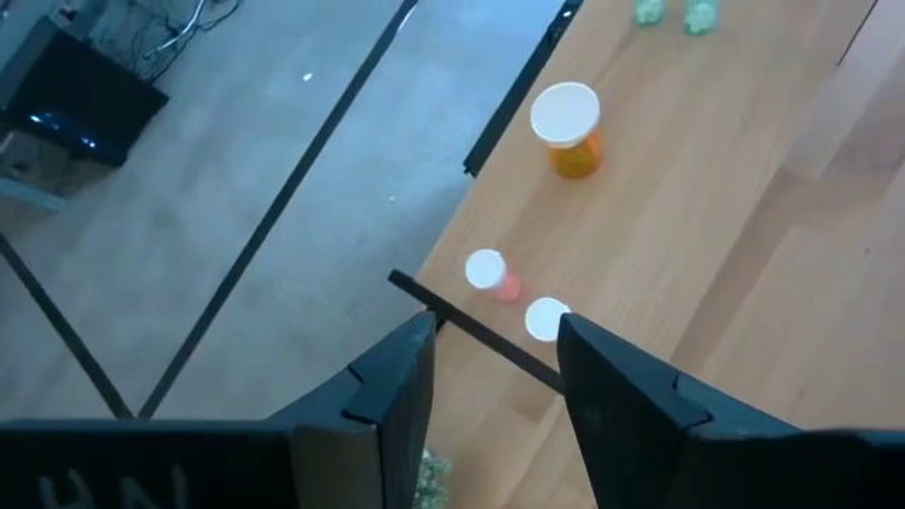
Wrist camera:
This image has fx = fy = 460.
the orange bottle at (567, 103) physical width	4cm.
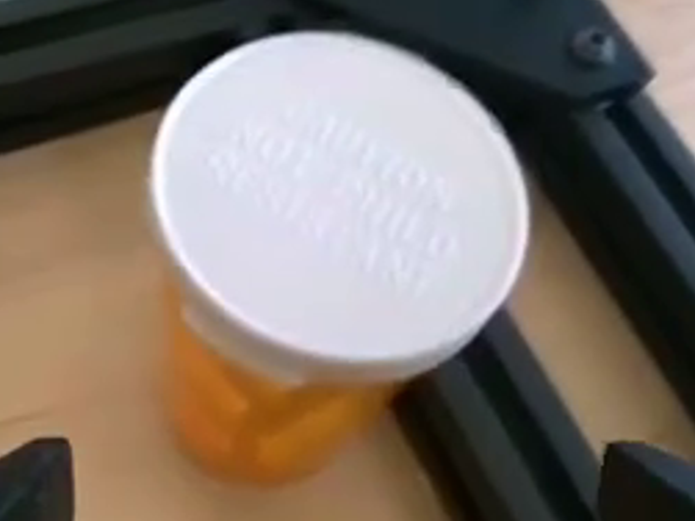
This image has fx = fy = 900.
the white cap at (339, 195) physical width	4cm.
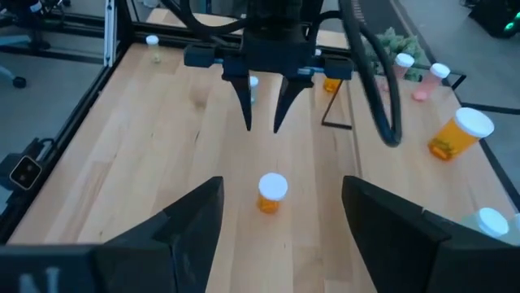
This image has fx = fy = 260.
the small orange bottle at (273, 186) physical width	4cm.
